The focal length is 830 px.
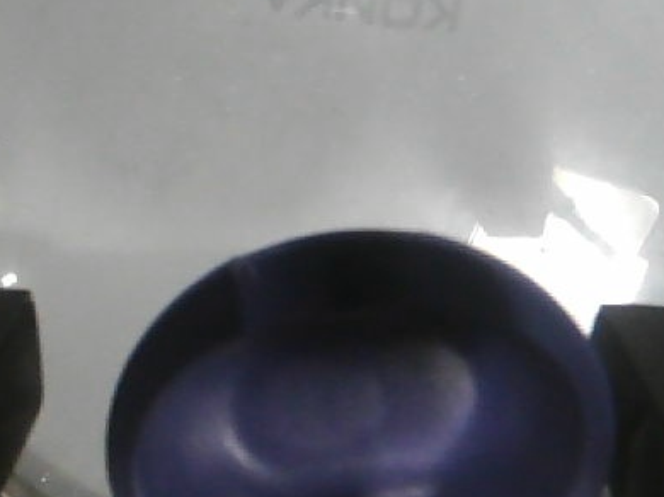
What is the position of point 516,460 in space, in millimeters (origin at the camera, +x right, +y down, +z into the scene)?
(23, 27, 111)

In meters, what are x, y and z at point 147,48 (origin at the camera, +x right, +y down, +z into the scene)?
(-0.032, -0.034, 0.140)

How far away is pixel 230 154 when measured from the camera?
148 millimetres

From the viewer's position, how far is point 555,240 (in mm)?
159

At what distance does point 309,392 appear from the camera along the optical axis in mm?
111

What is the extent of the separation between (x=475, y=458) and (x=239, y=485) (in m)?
0.031

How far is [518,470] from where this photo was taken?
0.364 ft

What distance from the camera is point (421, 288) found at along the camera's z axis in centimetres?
10.4

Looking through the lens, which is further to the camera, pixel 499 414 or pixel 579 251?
pixel 579 251

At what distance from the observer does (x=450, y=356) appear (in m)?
0.109

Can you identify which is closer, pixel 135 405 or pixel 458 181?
pixel 135 405

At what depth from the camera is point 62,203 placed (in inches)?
5.96

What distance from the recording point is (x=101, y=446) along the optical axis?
0.173 meters

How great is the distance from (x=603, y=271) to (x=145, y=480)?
0.096 m

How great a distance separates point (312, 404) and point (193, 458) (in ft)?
0.055

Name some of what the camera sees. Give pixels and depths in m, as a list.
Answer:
- lid [326,119]: 0.147 m

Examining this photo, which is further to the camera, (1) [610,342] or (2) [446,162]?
(2) [446,162]
